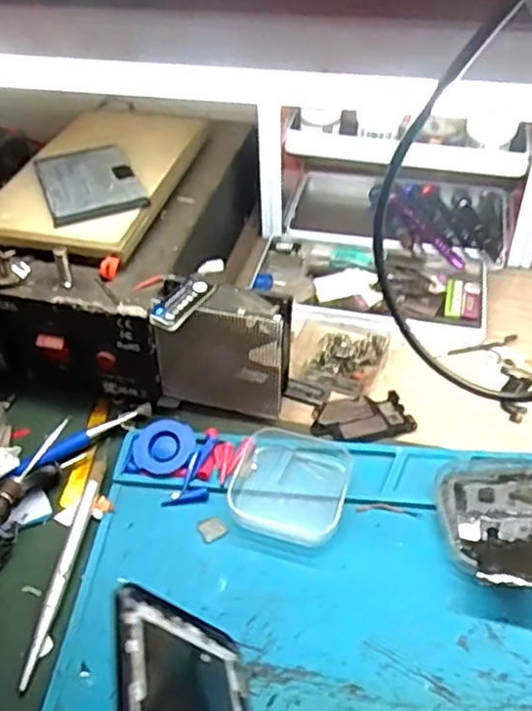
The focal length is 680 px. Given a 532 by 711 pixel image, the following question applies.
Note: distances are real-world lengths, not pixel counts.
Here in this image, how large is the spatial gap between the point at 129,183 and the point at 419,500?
27.6 centimetres

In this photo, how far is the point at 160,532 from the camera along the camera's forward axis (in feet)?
1.27

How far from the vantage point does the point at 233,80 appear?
50.6 cm

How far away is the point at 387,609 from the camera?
1.163ft

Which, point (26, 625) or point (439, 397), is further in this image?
point (439, 397)

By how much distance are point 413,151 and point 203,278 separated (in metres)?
0.21

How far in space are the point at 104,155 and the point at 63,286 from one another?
4.85 inches

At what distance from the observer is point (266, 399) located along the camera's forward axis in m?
0.43

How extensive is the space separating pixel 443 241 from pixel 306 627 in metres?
0.34

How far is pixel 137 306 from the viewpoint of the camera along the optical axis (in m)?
0.40

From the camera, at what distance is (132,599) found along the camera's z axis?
278 mm

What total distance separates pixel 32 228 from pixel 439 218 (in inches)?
13.33

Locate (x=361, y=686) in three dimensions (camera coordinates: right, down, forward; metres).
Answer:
(0.044, 0.155, 0.328)

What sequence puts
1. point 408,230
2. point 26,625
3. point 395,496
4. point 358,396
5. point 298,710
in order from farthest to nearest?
point 408,230, point 358,396, point 395,496, point 26,625, point 298,710

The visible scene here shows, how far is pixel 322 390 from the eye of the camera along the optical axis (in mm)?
469

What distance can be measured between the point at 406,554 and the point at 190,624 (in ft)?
0.43

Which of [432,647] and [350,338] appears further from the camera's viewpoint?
[350,338]

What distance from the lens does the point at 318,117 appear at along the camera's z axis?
1.711ft

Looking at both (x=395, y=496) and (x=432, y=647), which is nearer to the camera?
(x=432, y=647)

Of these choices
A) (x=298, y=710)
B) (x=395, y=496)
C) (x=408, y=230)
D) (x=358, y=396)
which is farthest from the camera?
(x=408, y=230)

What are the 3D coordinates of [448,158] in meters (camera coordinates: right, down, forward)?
(0.136, -0.147, 0.512)

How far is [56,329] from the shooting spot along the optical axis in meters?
0.42

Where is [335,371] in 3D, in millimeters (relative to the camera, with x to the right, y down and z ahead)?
(47, 11, 470)
